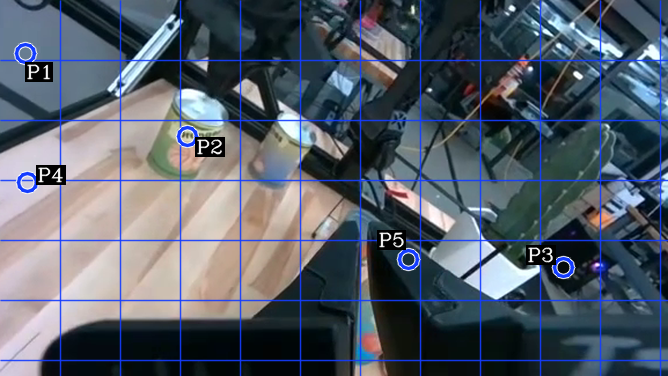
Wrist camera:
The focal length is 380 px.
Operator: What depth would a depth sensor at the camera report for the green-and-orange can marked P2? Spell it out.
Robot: forty-four centimetres
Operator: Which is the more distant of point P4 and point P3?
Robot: point P3
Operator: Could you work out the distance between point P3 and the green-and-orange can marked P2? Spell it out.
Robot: three hundred seventy-one centimetres
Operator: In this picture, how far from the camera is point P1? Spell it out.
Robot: one hundred fifty-nine centimetres
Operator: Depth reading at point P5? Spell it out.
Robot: eight centimetres
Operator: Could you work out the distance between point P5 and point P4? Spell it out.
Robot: forty-three centimetres
